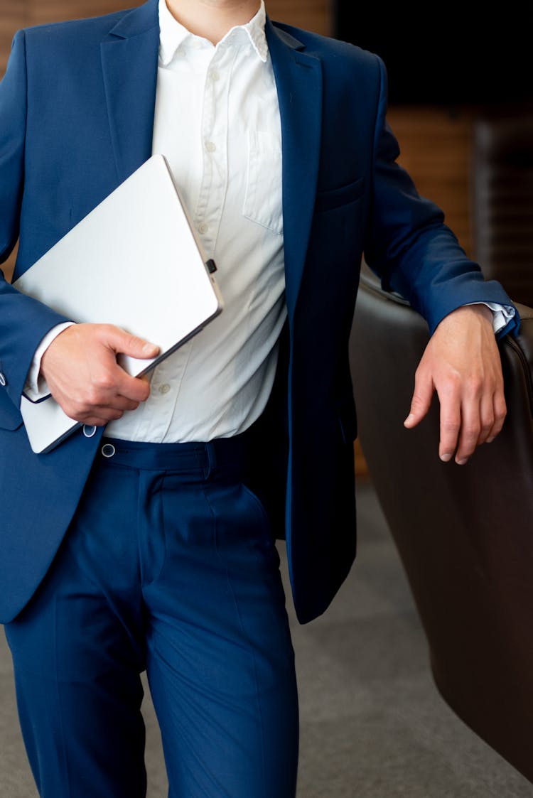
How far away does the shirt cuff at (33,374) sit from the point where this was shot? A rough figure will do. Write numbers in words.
one hundred seventy-seven centimetres
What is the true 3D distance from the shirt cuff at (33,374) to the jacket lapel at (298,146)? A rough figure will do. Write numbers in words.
forty-three centimetres
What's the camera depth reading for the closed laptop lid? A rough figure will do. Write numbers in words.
one hundred seventy-six centimetres
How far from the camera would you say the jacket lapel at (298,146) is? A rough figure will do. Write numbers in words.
one hundred eighty-five centimetres
